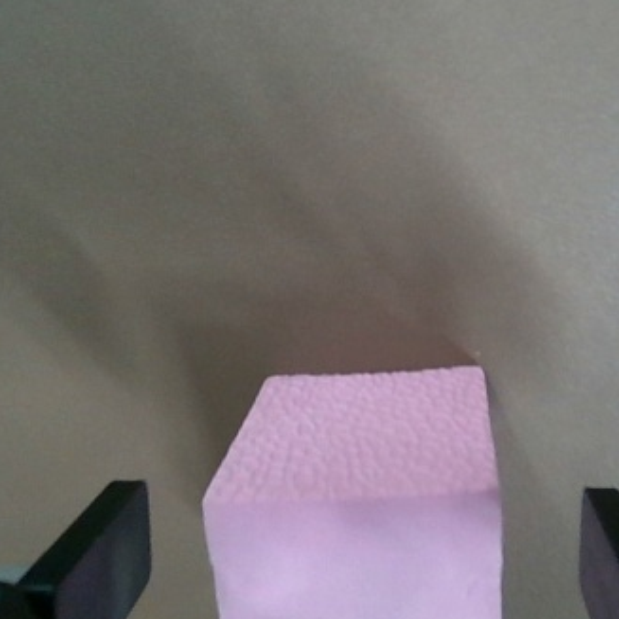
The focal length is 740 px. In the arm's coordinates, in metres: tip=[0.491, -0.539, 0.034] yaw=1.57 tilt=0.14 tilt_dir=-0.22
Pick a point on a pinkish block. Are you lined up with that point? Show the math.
Pinkish block: pixel (354, 493)
Where the gripper would land: (366, 524)
Gap right in the picture ≈ 0.000 m
Gap up in the picture ≈ 0.022 m
Picture right, in the arm's axes = (cos(yaw), sin(yaw)) = (cos(1.57), sin(1.57)) = (0.001, 1.000)
Picture up, in the arm's axes = (-sin(yaw), cos(yaw)) = (-1.000, 0.001)
Move = gap right × picture right + gap up × picture up = 0.000 × (0.001, 1.000) + 0.022 × (-1.000, 0.001) = (-0.022, 0.000) m
New position = tip + move = (0.491, -0.539) + (-0.022, 0.000) = (0.469, -0.539) m
Length of the move = √((-0.022)² + 0.000²) = 0.022 m
Lined up (within 0.02 m)? 0.022 ≥ 0.02, so no
